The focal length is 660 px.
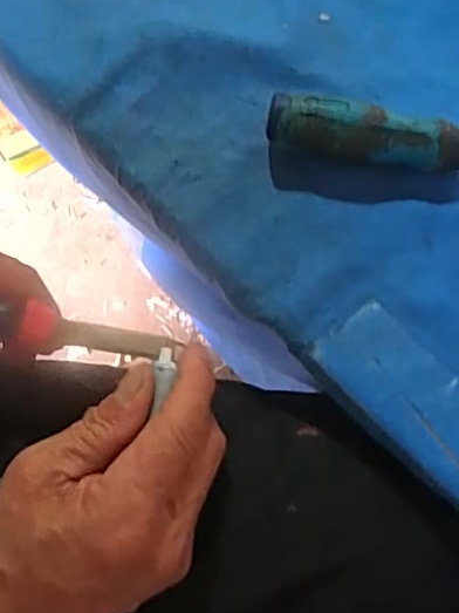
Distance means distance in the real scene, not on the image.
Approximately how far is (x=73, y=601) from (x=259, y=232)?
0.176 meters

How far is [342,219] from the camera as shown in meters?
0.330

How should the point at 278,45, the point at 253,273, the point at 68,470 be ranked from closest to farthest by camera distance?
the point at 68,470
the point at 253,273
the point at 278,45

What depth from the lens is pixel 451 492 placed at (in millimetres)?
299

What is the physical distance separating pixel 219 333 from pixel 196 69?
0.844ft

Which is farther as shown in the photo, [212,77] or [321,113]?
[212,77]

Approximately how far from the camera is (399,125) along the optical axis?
316mm

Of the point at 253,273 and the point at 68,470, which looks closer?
the point at 68,470

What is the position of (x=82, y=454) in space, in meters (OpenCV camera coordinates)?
(-0.062, 0.060, 0.293)

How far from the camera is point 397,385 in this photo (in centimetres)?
30.7

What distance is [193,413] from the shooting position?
28.9 cm

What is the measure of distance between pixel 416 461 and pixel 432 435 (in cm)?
1.3

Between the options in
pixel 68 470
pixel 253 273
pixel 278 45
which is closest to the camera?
pixel 68 470

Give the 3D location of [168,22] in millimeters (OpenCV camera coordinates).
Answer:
(-35, -162, 354)

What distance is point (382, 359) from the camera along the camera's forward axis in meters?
0.310

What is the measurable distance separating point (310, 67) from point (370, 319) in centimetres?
14.5

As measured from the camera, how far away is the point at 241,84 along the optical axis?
1.148 feet

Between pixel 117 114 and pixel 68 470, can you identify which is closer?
pixel 68 470

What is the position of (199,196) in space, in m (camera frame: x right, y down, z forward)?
(-0.015, -0.058, 0.334)

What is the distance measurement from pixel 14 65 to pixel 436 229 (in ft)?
0.834

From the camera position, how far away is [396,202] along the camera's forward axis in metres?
0.331

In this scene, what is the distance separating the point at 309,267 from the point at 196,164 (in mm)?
82

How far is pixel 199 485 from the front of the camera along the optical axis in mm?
292
